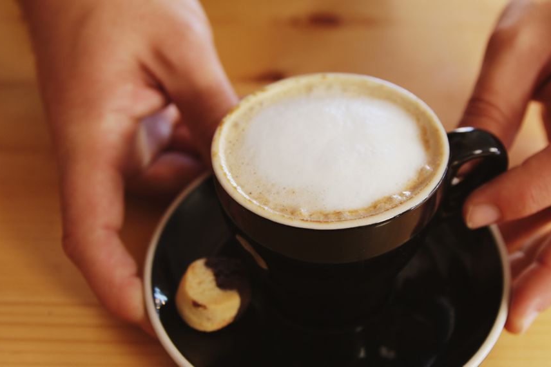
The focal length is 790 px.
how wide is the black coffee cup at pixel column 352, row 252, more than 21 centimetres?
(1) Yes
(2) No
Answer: 2
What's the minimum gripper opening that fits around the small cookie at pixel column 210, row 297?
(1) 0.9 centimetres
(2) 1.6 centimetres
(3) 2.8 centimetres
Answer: 3
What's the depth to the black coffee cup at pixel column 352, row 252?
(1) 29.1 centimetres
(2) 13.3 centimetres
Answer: 1
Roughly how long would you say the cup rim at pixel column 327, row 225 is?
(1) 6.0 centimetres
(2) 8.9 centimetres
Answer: 2
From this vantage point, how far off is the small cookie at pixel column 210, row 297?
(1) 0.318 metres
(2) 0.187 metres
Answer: 1
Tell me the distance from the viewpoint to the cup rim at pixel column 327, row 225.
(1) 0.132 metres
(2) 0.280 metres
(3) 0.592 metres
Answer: 2
